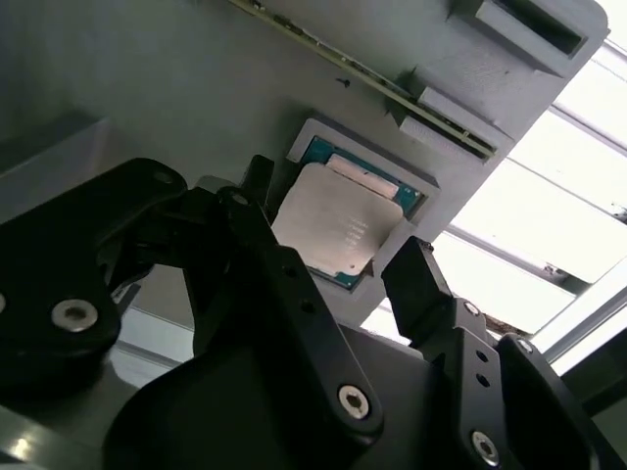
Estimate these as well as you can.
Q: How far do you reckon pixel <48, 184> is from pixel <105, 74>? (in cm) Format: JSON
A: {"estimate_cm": 4.5}
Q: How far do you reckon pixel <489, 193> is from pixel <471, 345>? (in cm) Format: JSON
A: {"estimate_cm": 8.9}
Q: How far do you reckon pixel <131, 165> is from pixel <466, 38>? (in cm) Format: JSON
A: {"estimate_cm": 11.3}
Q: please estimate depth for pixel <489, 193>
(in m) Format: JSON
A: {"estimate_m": 0.165}
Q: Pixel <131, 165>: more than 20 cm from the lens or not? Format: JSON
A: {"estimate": false}
